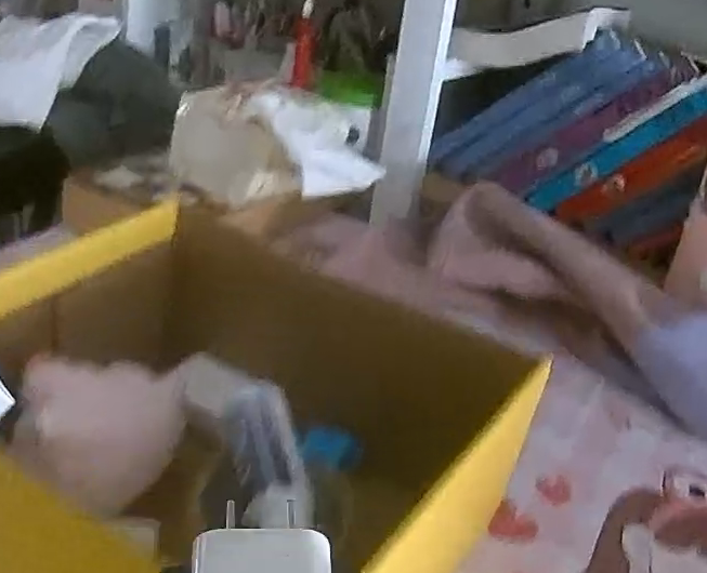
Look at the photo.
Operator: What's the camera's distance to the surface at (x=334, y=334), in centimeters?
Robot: 43.9 centimeters
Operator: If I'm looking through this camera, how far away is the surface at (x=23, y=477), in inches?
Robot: 10.1 inches
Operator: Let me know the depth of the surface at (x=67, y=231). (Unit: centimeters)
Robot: 66.7 centimeters
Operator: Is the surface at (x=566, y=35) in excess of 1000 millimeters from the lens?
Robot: no
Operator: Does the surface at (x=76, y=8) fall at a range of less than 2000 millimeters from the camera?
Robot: yes
